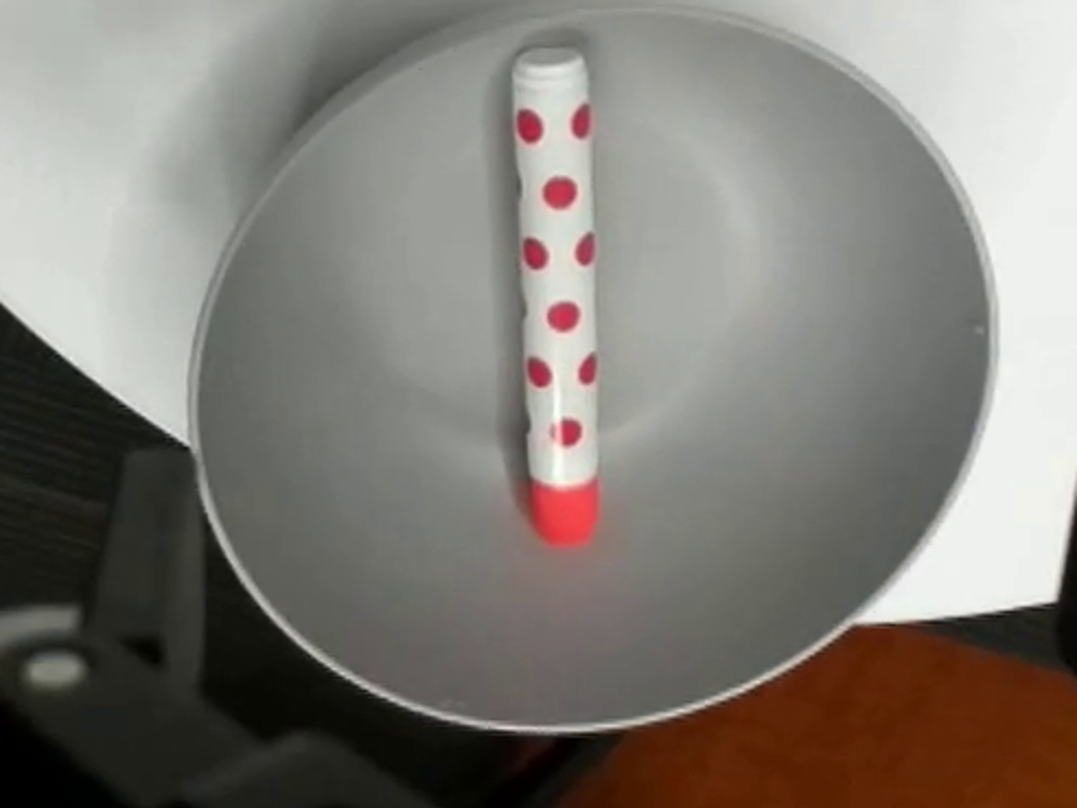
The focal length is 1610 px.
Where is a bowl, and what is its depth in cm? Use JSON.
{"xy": [795, 290], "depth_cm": 39.2}
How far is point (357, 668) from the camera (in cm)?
34.7
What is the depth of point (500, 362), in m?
0.40
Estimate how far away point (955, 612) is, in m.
0.46
